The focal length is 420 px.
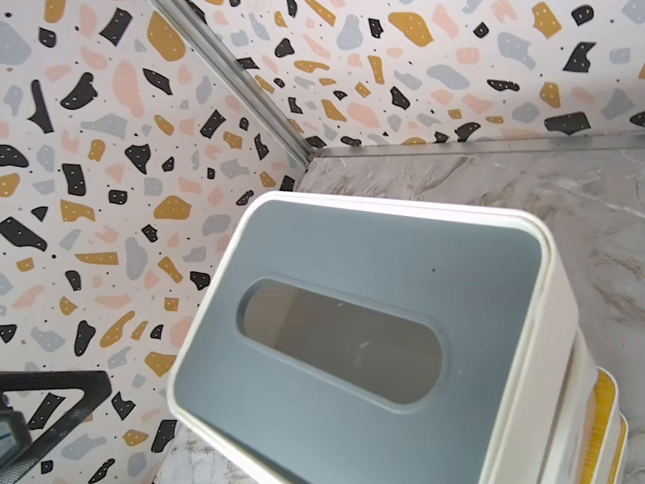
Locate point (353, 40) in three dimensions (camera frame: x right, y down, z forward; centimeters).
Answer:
(5.0, -26.6, 62.6)

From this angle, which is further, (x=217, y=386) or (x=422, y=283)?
(x=217, y=386)

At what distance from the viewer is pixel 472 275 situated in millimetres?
151

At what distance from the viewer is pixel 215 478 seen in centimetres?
62.6

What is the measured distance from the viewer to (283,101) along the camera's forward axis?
835mm

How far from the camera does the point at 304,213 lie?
227mm

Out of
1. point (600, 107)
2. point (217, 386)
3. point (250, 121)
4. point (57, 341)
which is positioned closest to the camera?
point (217, 386)

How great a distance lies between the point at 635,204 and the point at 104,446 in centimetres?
84.4

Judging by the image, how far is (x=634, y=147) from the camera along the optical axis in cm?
48.2

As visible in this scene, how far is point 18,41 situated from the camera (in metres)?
0.62

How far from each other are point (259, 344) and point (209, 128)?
66.3 cm

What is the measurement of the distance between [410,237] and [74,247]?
0.64 m

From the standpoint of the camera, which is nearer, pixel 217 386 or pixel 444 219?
pixel 444 219

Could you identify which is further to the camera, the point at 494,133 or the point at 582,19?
the point at 494,133

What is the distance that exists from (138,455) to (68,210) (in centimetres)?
40.1

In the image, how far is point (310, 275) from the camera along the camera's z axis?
0.673 ft

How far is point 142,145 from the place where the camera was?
2.408 ft

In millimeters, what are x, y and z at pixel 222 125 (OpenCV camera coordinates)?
(-175, -195, 821)

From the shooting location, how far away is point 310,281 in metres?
0.20

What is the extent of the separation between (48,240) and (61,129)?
148 millimetres

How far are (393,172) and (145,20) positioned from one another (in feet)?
1.45

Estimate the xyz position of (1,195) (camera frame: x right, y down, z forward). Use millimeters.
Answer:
(-417, -53, 624)

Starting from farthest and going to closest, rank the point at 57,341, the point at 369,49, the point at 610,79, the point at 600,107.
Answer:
the point at 57,341 > the point at 369,49 > the point at 600,107 > the point at 610,79
